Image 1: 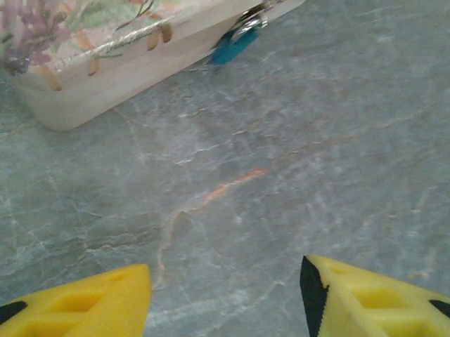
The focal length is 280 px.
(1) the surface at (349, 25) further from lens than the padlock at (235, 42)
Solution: Yes.
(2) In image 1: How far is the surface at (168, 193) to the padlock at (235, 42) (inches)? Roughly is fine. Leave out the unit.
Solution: 4
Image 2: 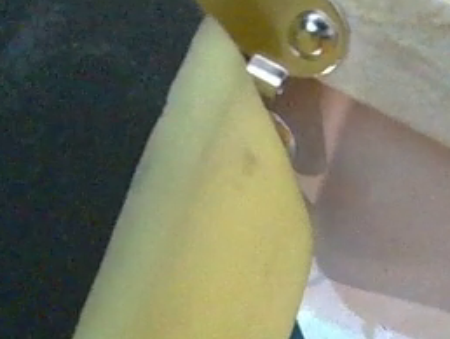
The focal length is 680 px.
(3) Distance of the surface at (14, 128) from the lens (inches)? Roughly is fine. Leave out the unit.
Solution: 2
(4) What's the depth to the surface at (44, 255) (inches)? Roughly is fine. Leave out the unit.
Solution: 2
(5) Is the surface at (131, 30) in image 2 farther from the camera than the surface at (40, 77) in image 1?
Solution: No.
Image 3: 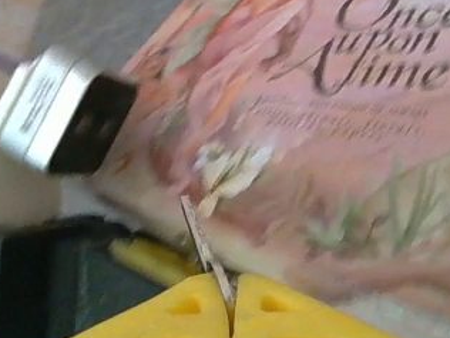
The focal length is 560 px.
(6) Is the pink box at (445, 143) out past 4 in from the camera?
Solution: Yes.
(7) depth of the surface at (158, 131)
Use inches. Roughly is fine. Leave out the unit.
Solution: 9
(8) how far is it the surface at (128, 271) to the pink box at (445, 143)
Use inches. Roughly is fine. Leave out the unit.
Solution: 4
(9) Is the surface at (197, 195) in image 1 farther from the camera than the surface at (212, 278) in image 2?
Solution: Yes.
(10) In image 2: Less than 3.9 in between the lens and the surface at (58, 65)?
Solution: Yes.
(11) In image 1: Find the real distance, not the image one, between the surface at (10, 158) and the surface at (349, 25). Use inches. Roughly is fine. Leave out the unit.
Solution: 12
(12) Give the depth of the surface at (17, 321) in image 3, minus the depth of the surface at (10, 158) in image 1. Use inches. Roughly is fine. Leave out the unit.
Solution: 2
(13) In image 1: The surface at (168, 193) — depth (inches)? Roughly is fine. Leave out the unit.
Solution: 7
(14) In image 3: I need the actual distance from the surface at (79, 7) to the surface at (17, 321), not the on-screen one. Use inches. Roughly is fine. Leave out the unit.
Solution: 22
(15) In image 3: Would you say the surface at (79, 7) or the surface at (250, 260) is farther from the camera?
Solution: surface at (79, 7)
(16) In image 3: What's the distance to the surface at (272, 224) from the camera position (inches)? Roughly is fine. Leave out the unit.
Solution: 7
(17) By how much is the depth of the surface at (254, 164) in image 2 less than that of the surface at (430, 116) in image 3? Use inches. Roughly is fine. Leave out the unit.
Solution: 4
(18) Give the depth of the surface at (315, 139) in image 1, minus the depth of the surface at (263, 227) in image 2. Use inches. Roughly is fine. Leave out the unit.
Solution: 7
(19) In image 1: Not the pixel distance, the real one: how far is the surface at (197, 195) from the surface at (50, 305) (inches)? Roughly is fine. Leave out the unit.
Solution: 5
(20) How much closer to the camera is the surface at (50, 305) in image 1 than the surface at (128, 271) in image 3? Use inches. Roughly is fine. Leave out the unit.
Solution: 5
